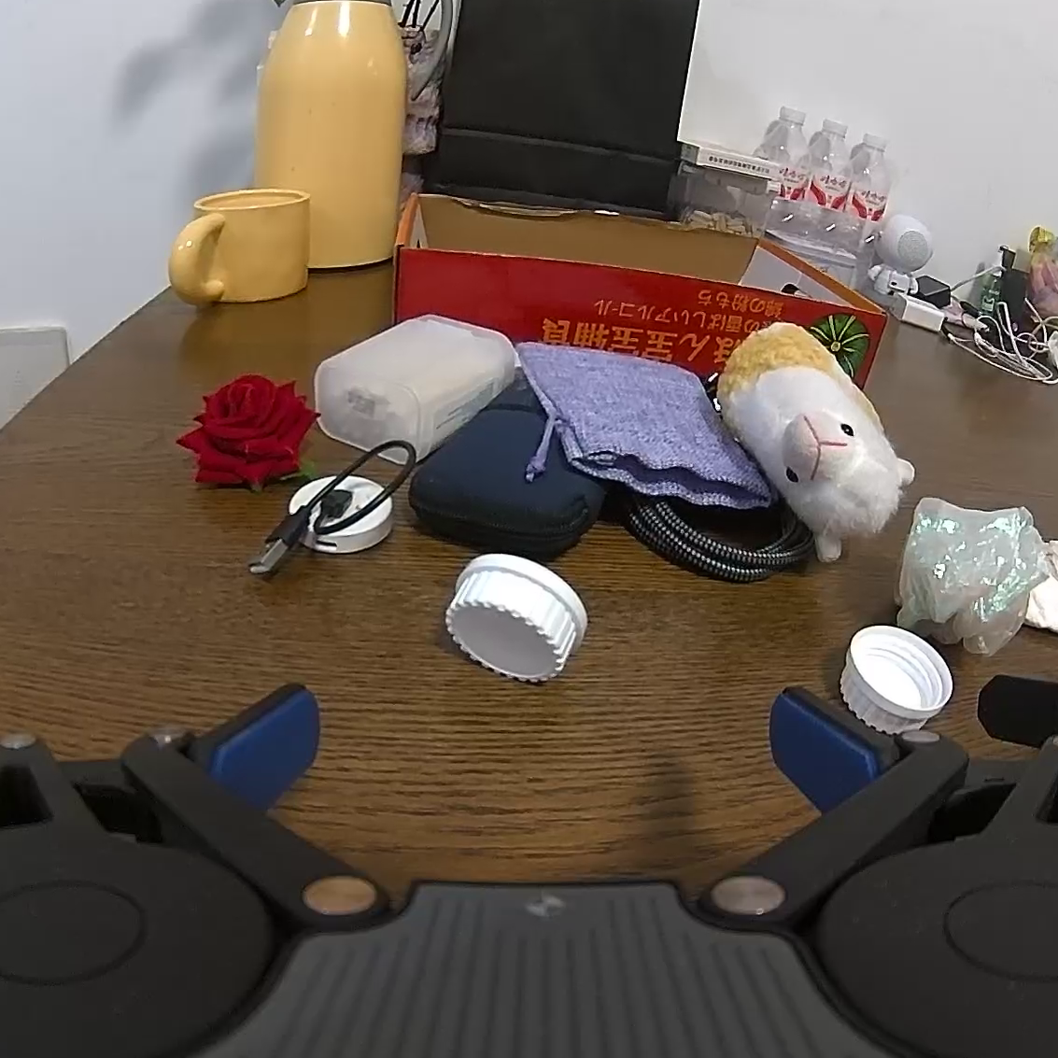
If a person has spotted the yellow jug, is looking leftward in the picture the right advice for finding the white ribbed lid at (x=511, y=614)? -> no
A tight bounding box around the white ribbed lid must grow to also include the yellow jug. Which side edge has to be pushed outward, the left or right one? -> left
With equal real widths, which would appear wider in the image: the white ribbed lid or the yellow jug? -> the white ribbed lid
